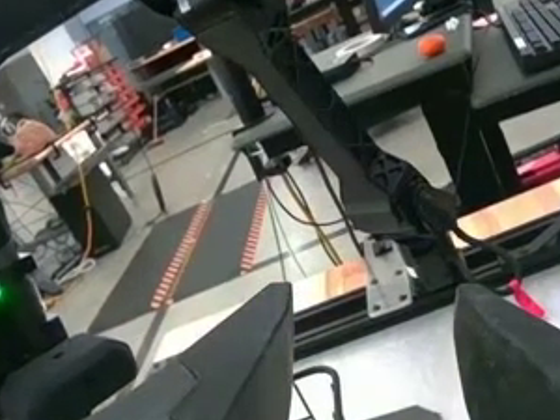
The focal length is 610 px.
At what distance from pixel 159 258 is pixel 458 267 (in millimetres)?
3200

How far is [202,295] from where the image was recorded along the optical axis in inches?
116.12

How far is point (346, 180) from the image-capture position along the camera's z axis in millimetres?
565

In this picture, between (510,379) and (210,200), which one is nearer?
(510,379)

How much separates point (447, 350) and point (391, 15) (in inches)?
21.18

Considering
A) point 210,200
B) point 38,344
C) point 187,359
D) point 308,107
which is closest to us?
point 187,359

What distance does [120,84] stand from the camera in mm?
4997

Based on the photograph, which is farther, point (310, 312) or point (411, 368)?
point (310, 312)

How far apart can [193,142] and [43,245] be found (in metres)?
1.815

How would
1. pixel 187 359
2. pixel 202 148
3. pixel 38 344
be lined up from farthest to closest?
pixel 202 148, pixel 38 344, pixel 187 359

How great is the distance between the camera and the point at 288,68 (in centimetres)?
49.6

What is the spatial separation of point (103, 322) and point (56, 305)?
2.279 feet

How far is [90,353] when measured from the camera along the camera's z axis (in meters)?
0.329

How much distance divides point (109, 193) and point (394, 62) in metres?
3.652

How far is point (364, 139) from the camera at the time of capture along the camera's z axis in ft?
1.827

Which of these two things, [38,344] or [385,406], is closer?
[38,344]

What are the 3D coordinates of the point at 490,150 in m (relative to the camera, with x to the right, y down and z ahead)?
(0.355, -0.101, 0.997)

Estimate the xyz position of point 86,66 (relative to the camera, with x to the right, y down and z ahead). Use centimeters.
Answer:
(-150.3, -112.6, 481.6)

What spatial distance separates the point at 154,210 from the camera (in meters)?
4.555

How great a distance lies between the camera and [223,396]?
0.066 metres

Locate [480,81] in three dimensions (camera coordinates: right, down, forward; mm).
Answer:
(341, -219, 1003)

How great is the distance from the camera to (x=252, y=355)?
0.077 meters

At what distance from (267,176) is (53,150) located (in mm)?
3331
